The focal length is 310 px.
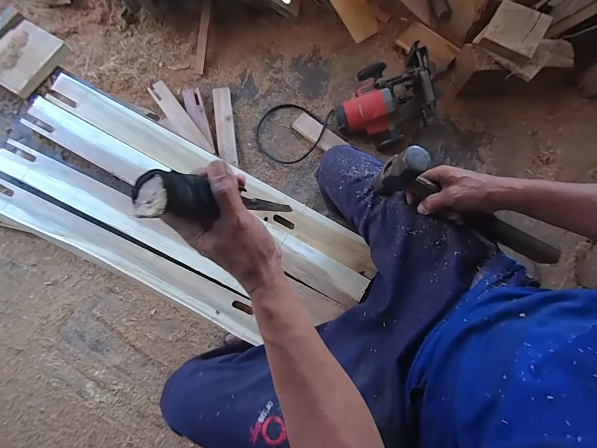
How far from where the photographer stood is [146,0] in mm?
1100

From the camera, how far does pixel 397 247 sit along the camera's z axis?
0.466 meters

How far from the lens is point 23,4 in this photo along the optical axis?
4.027 ft

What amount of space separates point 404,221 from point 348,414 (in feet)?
0.941

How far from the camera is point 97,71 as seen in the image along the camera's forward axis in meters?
1.170

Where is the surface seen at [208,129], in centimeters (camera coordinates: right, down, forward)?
(-32.8, -34.4, 112.3)

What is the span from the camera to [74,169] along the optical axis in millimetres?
586

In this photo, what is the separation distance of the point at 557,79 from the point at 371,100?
0.741 m

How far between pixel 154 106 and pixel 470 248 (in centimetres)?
116.5

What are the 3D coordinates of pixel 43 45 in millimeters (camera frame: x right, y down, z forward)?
(-529, -369, 644)

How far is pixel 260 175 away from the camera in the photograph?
110.5 cm

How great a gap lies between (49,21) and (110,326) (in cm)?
120.7

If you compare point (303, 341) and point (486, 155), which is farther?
point (486, 155)

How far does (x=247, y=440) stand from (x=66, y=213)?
1.599 feet

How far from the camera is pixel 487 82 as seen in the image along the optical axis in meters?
1.177

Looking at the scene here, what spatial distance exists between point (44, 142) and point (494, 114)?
1419 mm

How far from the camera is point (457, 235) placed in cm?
45.9

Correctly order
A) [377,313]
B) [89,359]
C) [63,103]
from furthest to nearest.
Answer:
[89,359] → [63,103] → [377,313]

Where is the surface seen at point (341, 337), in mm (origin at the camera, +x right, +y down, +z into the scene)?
(68, 181, 488)

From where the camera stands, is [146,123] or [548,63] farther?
[548,63]

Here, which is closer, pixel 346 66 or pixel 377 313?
pixel 377 313

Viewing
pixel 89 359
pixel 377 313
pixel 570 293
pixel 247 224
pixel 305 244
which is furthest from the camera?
pixel 89 359

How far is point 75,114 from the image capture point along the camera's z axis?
1.984 feet
